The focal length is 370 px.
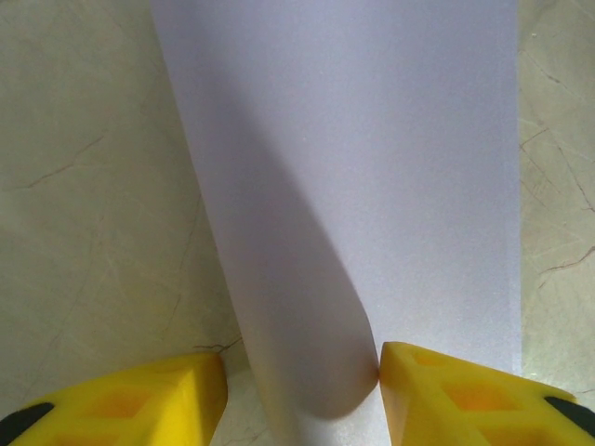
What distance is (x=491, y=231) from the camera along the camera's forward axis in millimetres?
107

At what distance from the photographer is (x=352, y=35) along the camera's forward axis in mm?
82

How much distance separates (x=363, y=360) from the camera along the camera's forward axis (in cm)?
10.0

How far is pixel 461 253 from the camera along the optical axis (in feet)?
0.344

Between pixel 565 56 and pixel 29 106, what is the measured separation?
13.4 cm

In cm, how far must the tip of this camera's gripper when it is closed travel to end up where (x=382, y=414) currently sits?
3.7

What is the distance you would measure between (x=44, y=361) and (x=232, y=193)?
0.054 m

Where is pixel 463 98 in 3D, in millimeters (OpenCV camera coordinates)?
(45, -33, 94)

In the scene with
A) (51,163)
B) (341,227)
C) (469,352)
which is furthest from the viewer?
(469,352)

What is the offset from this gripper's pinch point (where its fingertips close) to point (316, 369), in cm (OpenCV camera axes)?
(0.6, 0.3, 0.2)

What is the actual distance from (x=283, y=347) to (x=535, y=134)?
3.70 inches

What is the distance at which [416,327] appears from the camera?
10.5 cm

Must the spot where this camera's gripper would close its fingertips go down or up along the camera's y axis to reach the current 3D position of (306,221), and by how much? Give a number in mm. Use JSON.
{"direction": "up", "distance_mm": 36}

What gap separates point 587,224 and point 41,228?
0.156m

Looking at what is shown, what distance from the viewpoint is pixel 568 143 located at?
0.110m

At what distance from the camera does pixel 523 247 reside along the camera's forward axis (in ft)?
0.373

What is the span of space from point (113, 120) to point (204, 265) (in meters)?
0.036

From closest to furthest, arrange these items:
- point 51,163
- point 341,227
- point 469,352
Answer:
point 51,163, point 341,227, point 469,352

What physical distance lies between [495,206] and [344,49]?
6.3 centimetres

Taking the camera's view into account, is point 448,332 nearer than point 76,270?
No

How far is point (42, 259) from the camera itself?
0.073 metres

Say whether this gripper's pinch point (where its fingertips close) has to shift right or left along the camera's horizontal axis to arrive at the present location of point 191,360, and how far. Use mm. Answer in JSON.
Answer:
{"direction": "left", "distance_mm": 23}

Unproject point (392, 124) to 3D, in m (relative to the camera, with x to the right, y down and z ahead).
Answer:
(0.025, -0.024, 0.089)

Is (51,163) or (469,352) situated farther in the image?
(469,352)

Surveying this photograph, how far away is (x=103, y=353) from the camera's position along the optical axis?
0.080m

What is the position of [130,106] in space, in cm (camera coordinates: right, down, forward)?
(-3.2, -2.3, 7.2)

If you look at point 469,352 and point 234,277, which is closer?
point 234,277
